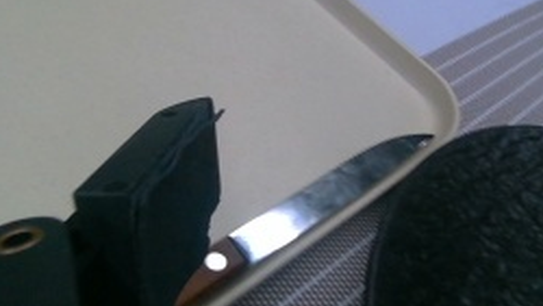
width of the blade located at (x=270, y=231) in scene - 1.4 cm
